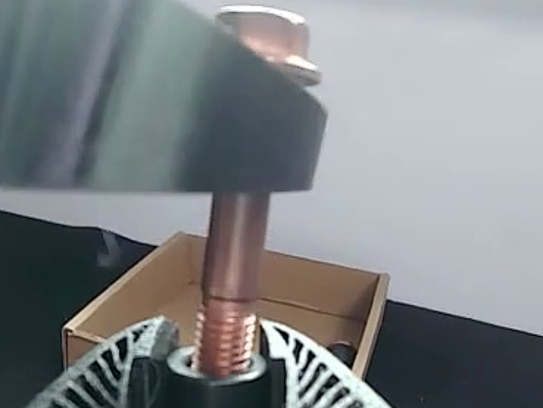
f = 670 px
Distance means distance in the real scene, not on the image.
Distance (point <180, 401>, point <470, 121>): 38 centimetres
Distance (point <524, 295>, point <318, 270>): 14 centimetres
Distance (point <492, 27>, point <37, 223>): 44 centimetres
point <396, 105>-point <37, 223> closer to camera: point <396, 105>
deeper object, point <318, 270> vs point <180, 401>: point <318, 270>
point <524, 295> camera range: 47 centimetres
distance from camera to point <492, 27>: 43 centimetres
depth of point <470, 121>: 45 centimetres
